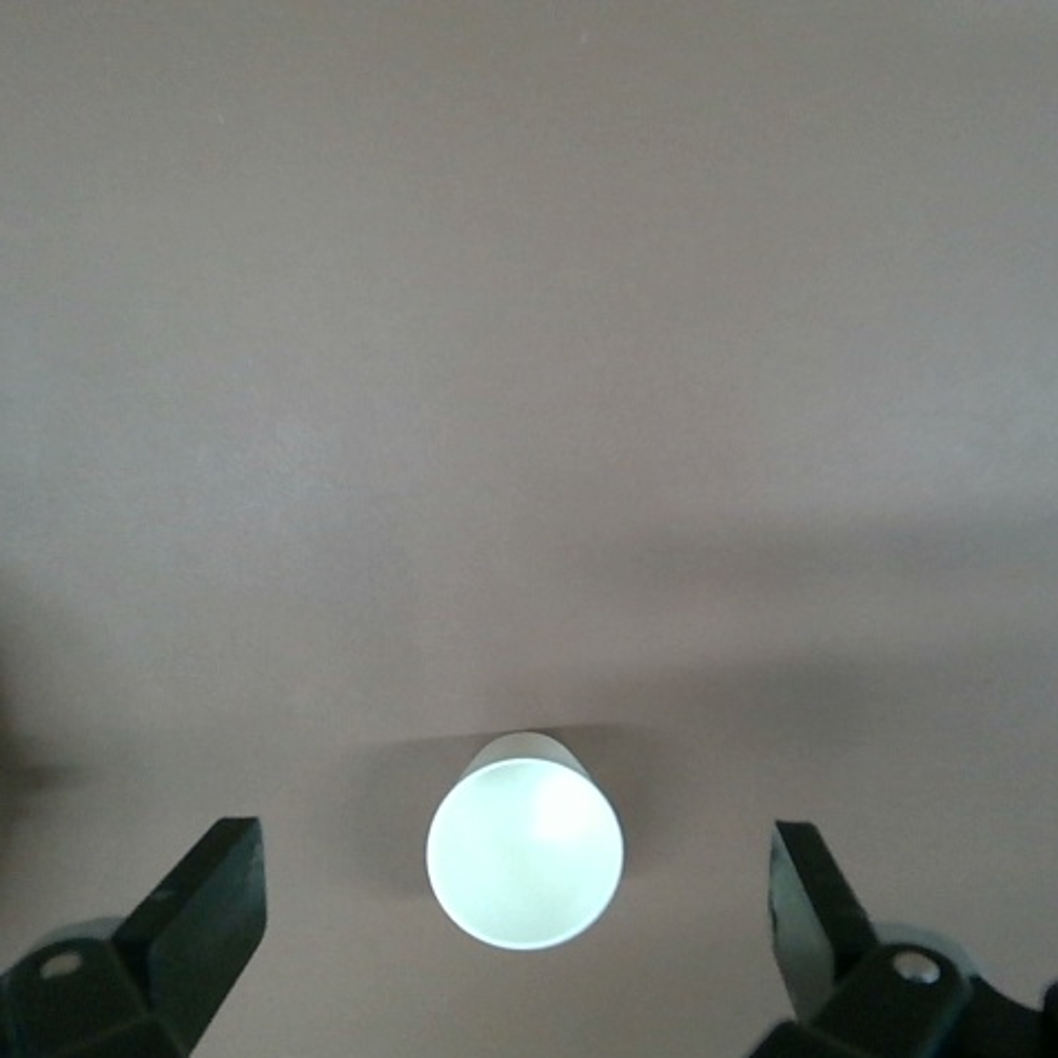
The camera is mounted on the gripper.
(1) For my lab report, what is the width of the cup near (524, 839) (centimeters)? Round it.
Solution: roughly 8 centimetres
